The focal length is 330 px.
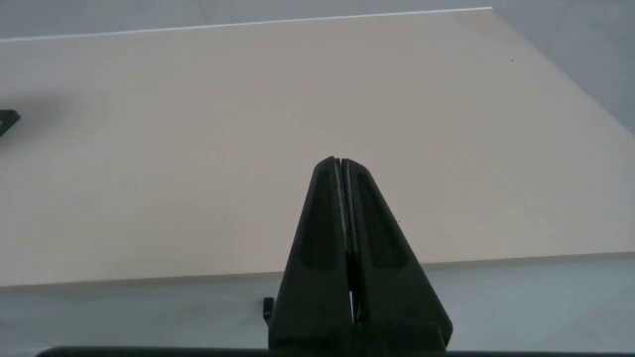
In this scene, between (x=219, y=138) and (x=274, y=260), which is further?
(x=219, y=138)

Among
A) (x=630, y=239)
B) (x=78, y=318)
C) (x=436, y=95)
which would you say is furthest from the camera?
(x=436, y=95)

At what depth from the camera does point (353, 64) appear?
58.4 cm

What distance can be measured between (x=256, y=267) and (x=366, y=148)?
0.213 m

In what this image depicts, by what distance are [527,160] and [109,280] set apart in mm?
502

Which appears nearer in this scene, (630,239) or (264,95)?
(630,239)

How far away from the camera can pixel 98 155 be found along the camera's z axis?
45.5cm

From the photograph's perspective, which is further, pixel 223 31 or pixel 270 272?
pixel 223 31

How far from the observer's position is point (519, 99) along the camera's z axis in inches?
19.32

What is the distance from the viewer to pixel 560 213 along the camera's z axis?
352 mm

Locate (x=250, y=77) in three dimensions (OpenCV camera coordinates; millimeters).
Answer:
(-116, -179, 573)

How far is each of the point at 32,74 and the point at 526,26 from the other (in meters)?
1.036

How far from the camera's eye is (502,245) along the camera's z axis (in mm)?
332

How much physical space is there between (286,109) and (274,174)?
0.136 m

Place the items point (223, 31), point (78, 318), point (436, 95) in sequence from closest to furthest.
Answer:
1. point (78, 318)
2. point (436, 95)
3. point (223, 31)

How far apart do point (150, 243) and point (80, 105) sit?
0.341m

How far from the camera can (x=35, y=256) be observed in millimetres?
352

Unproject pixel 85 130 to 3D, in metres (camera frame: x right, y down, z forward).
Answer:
(-0.354, -0.075, 0.494)

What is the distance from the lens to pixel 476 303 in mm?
411

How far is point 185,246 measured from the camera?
35.3cm

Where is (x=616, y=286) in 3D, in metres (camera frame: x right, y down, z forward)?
(0.361, 0.129, 0.388)

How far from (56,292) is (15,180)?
0.630 feet

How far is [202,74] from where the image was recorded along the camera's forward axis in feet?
1.928
